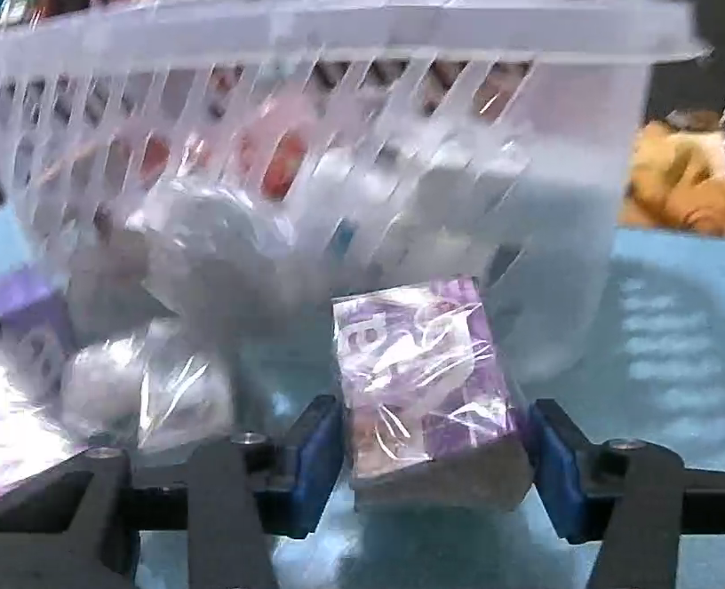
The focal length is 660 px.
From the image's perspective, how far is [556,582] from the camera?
0.151 metres

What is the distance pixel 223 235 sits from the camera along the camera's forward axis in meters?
0.205

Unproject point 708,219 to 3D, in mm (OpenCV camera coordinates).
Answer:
(512, -107, 885)

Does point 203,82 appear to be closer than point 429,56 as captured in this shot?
No

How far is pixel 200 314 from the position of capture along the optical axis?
21.5cm

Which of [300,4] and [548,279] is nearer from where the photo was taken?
[300,4]

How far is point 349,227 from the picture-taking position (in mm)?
205

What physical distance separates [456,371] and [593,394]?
0.337 ft

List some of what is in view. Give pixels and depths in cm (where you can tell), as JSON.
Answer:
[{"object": "clear-wrapped silvery ball", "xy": [134, 371]}, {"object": "purple plastic-wrapped packet", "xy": [426, 383], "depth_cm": 13.2}, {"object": "clear plastic basket", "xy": [311, 17]}]

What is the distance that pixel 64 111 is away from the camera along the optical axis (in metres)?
0.210

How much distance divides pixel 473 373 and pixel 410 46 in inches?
3.29

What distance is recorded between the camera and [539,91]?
16.5 cm

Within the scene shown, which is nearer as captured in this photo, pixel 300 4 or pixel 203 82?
pixel 300 4

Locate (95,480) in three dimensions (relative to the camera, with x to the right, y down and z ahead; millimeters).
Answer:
(-37, 25, 83)

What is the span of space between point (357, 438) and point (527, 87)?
0.331 ft

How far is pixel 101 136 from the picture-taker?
0.696 feet

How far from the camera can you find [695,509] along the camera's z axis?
7.9 centimetres

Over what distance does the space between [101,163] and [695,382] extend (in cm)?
22.4
